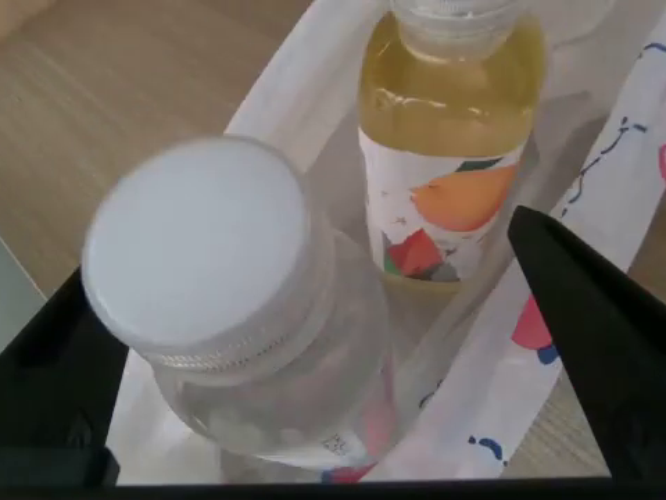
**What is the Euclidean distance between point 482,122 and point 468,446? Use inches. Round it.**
4 inches

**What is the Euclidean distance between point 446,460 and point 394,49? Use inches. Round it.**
5 inches

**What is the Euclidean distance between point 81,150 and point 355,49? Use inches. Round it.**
10 inches

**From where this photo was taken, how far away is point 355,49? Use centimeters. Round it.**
22 centimeters

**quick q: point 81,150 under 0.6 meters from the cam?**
yes

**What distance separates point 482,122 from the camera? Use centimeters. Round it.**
15 centimeters

